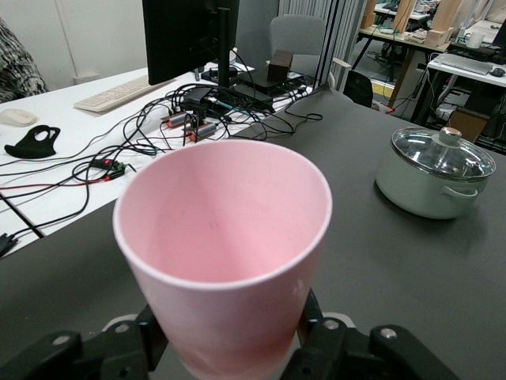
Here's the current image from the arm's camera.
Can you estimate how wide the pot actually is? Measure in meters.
0.214 m
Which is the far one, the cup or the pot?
the pot
